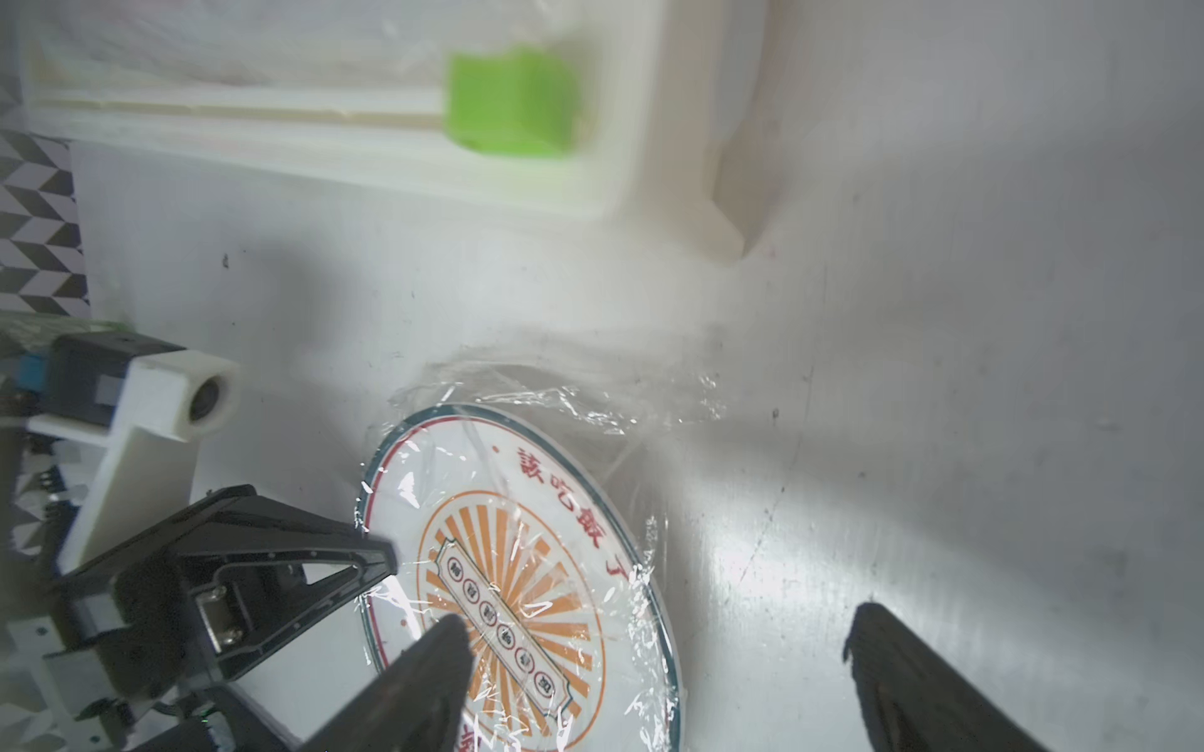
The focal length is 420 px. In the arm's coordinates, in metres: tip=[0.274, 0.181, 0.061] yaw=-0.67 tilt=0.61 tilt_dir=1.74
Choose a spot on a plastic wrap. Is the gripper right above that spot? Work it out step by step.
Plastic wrap: at (586, 398)
Going straight down, the gripper lands at: (689, 526)
Gap right in the picture: about -0.040 m
Gap up in the picture: about 0.040 m
Picture right, in the arm's axes = (cos(yaw), sin(yaw)) = (cos(-0.67), sin(-0.67)) = (0.784, -0.621)
Picture up, in the arm's axes = (-sin(yaw), cos(yaw)) = (0.621, 0.784)
Move = gap right * picture right + gap up * picture up = -0.040 * (0.784, -0.621) + 0.040 * (0.621, 0.784) = (-0.007, 0.056) m
Target = tip + move = (0.274, 0.181) + (-0.007, 0.056) = (0.267, 0.237) m
Length of the move = sqrt((-0.007)^2 + 0.056^2) = 0.056 m
Lined up (within 0.02 m)? 0.056 >= 0.02, so no
